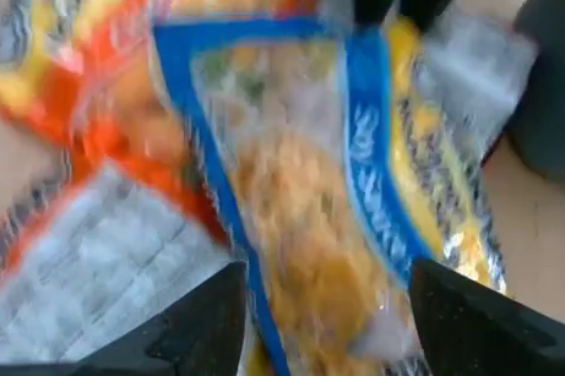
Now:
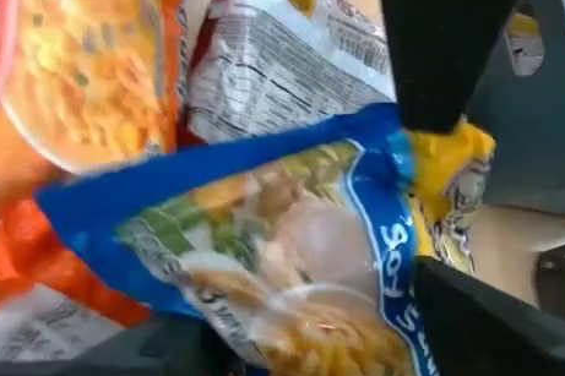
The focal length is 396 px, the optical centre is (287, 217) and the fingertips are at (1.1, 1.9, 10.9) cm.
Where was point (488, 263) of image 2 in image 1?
[559, 249]
